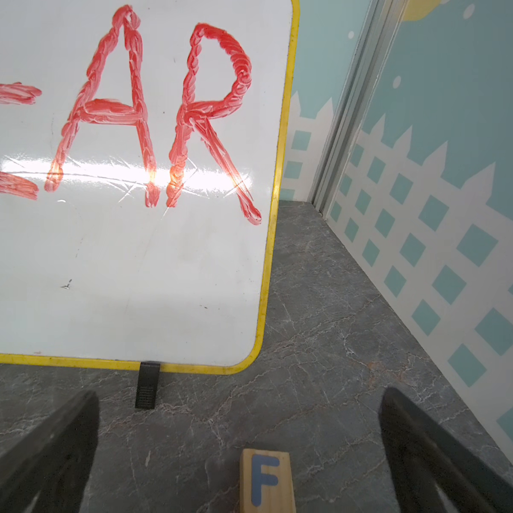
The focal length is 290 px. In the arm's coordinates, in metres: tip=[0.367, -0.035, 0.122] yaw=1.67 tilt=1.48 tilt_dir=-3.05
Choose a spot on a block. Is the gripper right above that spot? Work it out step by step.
Block: pixel (266, 490)
Going straight down, the gripper lands: below the picture
Error right in the picture ~ 0.032 m
Error up in the picture ~ 0.018 m
Picture right, in the arm's axes = (cos(yaw), sin(yaw)) = (cos(1.67), sin(1.67)) = (-0.099, 0.995)
Picture up, in the arm's axes = (-sin(yaw), cos(yaw)) = (-0.995, -0.099)
Move = error right * picture right + error up * picture up = 0.032 * (-0.099, 0.995) + 0.018 * (-0.995, -0.099) = (-0.021, 0.030) m
Goal = tip + move = (0.367, -0.035) + (-0.021, 0.030) = (0.346, -0.005) m
Length of the move = sqrt((-0.021)**2 + 0.030**2) = 0.037 m
Lined up (within 0.02 m)? 0.037 >= 0.02, so no
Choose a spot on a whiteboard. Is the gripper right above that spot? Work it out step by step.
Whiteboard: pixel (4, 260)
Going straight down, the gripper lands: below the picture
Error right in the picture ~ -0.155 m
Error up in the picture ~ 0.104 m
Picture right, in the arm's axes = (cos(yaw), sin(yaw)) = (cos(1.67), sin(1.67)) = (-0.099, 0.995)
Picture up, in the arm's axes = (-sin(yaw), cos(yaw)) = (-0.995, -0.099)
Move = error right * picture right + error up * picture up = -0.155 * (-0.099, 0.995) + 0.104 * (-0.995, -0.099) = (-0.088, -0.165) m
Goal = tip + move = (0.367, -0.035) + (-0.088, -0.165) = (0.279, -0.200) m
Length of the move = sqrt((-0.088)**2 + (-0.165)**2) = 0.187 m
Lined up (within 0.02 m)? 0.187 >= 0.02, so no
